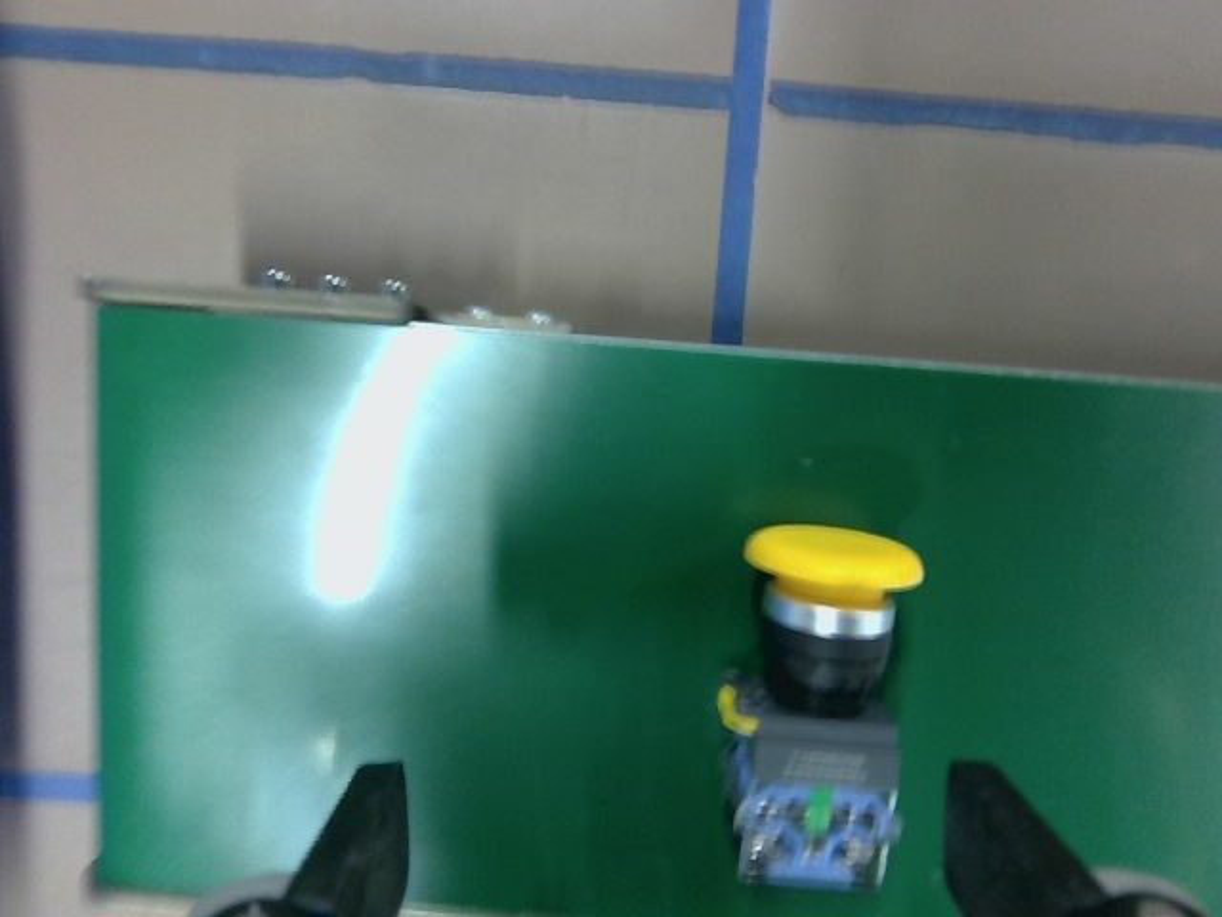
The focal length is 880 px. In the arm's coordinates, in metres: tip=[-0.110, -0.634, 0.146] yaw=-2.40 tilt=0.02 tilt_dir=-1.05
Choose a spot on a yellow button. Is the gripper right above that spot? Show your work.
Yellow button: at (846, 568)
Going straight down, the gripper lands at: (661, 651)
Offset right in the image ≈ 0.044 m
Offset up in the image ≈ 0.026 m
Image right, in the arm's axes = (cos(yaw), sin(yaw)) = (cos(-2.40), sin(-2.40)) = (-0.737, -0.675)
Image up, in the arm's axes = (-sin(yaw), cos(yaw)) = (0.675, -0.737)
Move = offset right × image right + offset up × image up = 0.044 × (-0.737, -0.675) + 0.026 × (0.675, -0.737) = (-0.015, -0.049) m
Target = tip + move = (-0.110, -0.634) + (-0.015, -0.049) = (-0.125, -0.683) m
Distance to move = √((-0.015)² + (-0.049)²) = 0.051 m
Lined up (within 0.02 m)? 0.051 ≥ 0.02, so no
